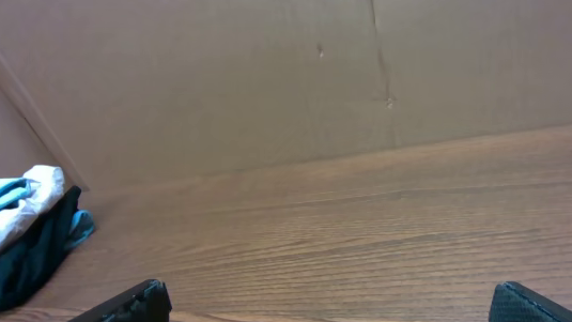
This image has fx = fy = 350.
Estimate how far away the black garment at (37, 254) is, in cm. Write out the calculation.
True span ≈ 7.1 cm
Edge pixels: (21, 236), (53, 271)
Apparent span = √((53 − 21)² + (271 − 236)²) = 47 px
Distance from the camera = focal length × true span ÷ apparent span = 350 × 7.1 ÷ 47 = 52.9 cm
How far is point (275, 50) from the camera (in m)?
0.615
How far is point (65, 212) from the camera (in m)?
0.617
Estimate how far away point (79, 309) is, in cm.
44.7
